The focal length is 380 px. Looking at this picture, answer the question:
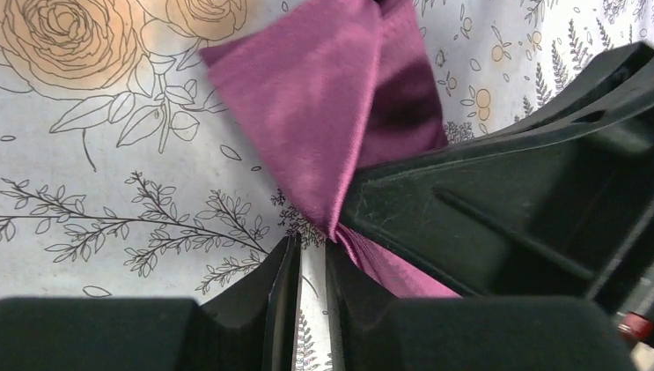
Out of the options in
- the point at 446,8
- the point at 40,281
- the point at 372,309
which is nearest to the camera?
the point at 372,309

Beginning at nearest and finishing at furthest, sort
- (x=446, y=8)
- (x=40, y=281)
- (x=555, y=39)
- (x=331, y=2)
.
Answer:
(x=40, y=281) → (x=331, y=2) → (x=446, y=8) → (x=555, y=39)

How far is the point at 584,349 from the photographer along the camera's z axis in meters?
0.032

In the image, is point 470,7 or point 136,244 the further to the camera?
point 470,7

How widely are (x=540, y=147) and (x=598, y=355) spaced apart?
0.300 feet

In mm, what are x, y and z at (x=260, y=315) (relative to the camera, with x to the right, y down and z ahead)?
(-12, 24, 69)

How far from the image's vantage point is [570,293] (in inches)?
4.43

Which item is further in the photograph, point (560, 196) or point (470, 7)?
point (470, 7)

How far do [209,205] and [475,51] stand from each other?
5.77 inches

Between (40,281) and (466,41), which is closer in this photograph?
(40,281)

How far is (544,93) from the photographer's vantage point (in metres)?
0.224

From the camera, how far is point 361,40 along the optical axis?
131mm

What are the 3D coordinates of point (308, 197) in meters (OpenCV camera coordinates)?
(-0.006, 0.004, 0.131)

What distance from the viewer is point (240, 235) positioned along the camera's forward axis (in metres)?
0.141

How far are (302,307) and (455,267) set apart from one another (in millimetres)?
71

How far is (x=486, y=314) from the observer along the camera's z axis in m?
0.034

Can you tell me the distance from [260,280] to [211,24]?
0.276 feet

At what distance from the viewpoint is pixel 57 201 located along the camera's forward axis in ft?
0.356

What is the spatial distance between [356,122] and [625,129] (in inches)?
2.94

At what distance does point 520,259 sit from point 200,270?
0.106m

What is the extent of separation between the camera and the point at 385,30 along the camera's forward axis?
0.465 feet

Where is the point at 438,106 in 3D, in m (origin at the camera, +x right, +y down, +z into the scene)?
(0.047, -0.033, 0.162)

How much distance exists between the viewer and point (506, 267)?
0.116 meters
